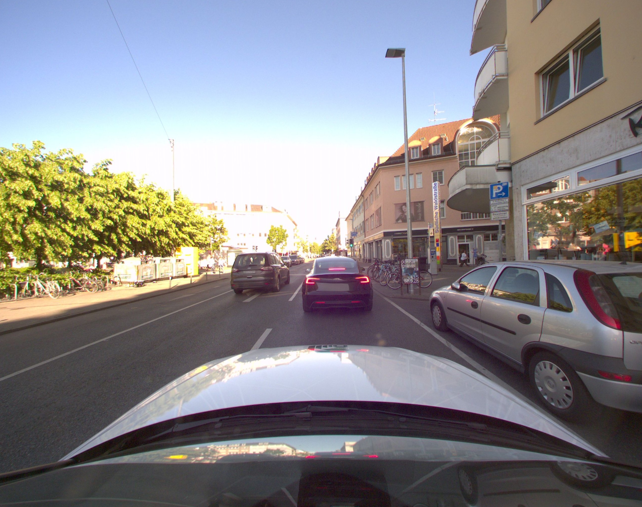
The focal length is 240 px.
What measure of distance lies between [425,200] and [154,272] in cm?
2478

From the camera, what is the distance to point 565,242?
714 centimetres

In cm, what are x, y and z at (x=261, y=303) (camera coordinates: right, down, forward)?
(-189, 159, 782)

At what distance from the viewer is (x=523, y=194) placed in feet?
26.4

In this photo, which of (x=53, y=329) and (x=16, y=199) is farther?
(x=16, y=199)

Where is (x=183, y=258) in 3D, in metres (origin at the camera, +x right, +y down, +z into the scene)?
(-11.10, 0.40, 19.76)

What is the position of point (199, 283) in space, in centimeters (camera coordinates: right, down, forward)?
(-771, 187, 1564)

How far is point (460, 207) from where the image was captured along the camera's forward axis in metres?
12.7

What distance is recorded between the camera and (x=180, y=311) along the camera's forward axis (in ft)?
23.7

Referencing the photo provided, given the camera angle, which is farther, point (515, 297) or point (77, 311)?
point (77, 311)

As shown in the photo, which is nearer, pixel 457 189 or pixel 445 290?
pixel 445 290

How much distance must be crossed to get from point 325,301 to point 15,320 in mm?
8722

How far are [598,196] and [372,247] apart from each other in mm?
24785

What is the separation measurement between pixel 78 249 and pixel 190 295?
21.8 feet

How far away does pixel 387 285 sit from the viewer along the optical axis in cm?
1102

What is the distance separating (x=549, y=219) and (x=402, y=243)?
1868 centimetres

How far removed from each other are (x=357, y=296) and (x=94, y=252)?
1515cm

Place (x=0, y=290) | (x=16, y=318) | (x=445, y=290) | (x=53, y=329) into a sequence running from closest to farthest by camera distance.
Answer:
(x=445, y=290) → (x=53, y=329) → (x=16, y=318) → (x=0, y=290)

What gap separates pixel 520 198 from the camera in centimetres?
811

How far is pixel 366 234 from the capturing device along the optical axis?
38665 millimetres

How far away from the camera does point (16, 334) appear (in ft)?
19.1

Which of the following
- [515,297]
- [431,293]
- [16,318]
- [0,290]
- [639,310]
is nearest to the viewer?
[639,310]

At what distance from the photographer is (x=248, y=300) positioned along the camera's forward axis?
8477 millimetres
